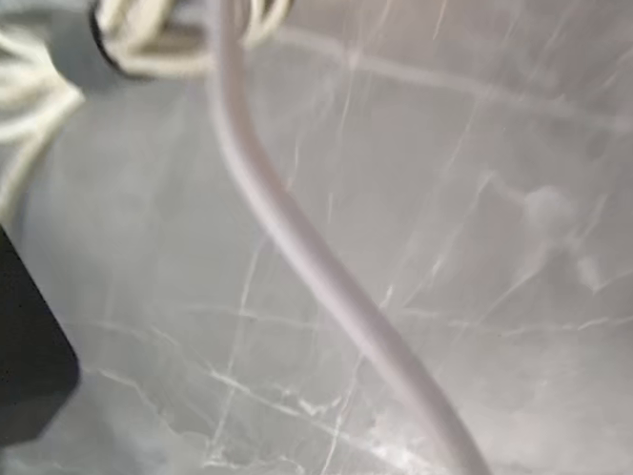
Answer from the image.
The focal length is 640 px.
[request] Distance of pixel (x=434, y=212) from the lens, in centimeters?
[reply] roughly 16.2 cm
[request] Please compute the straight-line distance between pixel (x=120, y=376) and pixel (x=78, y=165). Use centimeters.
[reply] roughly 6.6 cm
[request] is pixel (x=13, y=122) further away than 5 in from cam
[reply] yes
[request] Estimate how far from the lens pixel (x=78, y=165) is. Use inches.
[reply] roughly 9.6 in
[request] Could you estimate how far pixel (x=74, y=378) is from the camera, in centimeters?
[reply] roughly 24.9 cm
